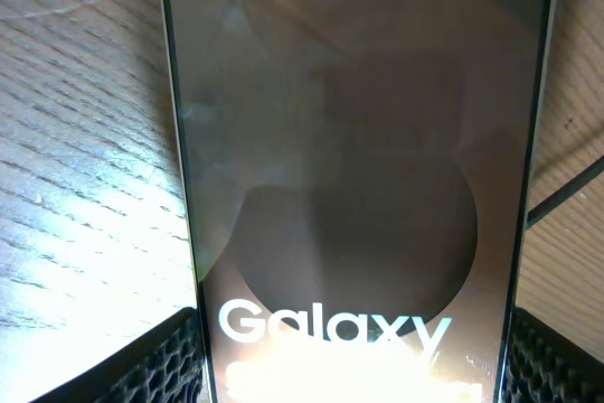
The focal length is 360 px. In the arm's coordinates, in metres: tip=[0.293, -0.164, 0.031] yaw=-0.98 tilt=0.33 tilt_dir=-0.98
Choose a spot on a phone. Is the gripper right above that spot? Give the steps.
Phone: at (357, 102)
Spot straight below the gripper: (352, 330)
Error right in the picture ~ 0.002 m
Error up in the picture ~ 0.057 m
Picture right, in the arm's axes = (cos(yaw), sin(yaw)) = (cos(-0.98), sin(-0.98)) = (0.557, -0.830)
Picture up, in the arm's axes = (-sin(yaw), cos(yaw)) = (0.830, 0.557)
Move = error right * picture right + error up * picture up = 0.002 * (0.557, -0.830) + 0.057 * (0.830, 0.557) = (0.048, 0.030) m
New position = tip + move = (0.293, -0.164) + (0.048, 0.030) = (0.341, -0.134) m
Length of the move = sqrt(0.048**2 + 0.030**2) = 0.057 m
Lined up (within 0.02 m)? 0.057 >= 0.02, so no
